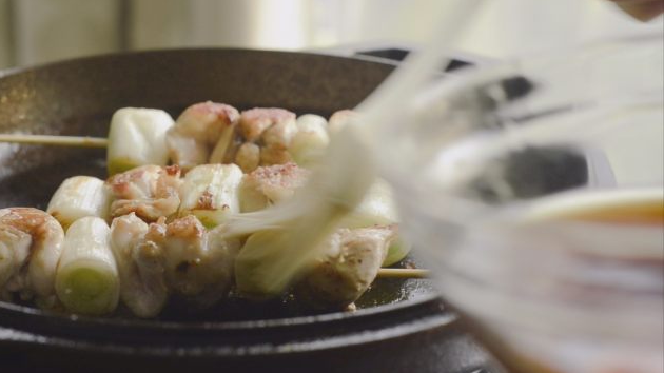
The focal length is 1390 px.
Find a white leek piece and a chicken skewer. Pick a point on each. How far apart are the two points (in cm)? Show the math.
White leek piece: pixel (88, 269), depth ~ 42.9 cm
Chicken skewer: pixel (139, 261), depth ~ 43.2 cm
Difference in the image plane ~ 1.6 cm
Depth difference = 43.2 - 42.9 = 0.3 cm
Total distance = sqrt(difference in the image plane**2 + depth difference**2) = sqrt(1.6**2 + 0.3**2) = 1.6 cm
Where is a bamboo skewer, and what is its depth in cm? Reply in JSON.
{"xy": [378, 275], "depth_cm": 46.1}
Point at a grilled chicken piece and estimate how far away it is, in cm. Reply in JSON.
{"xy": [6, 253], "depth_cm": 42.8}
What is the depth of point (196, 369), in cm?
35.2
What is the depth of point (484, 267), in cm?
28.1
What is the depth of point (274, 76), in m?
0.59
